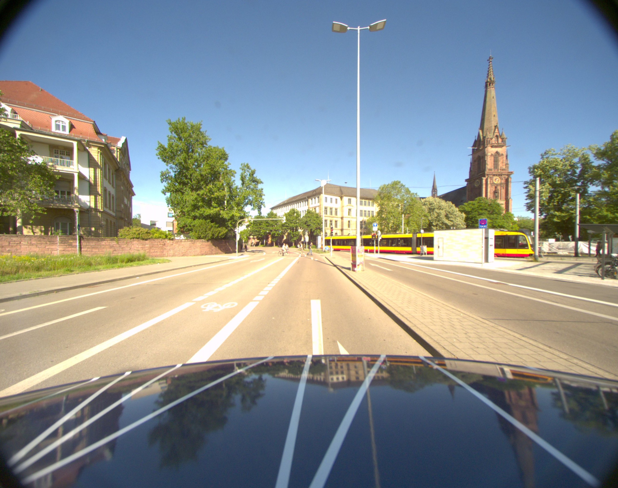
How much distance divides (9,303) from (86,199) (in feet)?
104

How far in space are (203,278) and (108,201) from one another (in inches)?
1403

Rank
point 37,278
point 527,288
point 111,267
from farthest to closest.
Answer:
1. point 111,267
2. point 37,278
3. point 527,288

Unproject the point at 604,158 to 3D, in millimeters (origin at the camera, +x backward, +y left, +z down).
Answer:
(-38321, -51873, -15462)

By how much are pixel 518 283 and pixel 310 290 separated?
9170 millimetres

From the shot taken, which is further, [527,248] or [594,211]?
[594,211]

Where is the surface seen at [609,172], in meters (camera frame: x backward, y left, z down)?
(-34.57, -47.61, -11.76)

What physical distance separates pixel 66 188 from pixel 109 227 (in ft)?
23.9

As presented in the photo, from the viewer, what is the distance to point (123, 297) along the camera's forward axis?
7.62m

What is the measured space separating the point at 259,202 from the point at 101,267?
22.8 m

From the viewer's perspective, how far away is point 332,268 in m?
14.5

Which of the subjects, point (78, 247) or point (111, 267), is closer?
point (111, 267)

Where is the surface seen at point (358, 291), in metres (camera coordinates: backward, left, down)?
(-7.24, -1.62, 1.49)

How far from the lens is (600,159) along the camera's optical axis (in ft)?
127

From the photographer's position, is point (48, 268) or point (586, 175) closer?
point (48, 268)

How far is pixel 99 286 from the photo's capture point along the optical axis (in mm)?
9565

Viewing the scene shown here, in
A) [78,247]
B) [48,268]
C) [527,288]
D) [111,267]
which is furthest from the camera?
[78,247]

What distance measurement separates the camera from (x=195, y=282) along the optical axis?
34.3ft

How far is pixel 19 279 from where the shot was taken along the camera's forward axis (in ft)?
31.6

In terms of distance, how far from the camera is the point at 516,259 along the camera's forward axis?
20.8 m

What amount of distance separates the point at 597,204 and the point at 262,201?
177ft

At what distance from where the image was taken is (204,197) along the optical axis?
31850 mm

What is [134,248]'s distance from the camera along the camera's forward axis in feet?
76.2
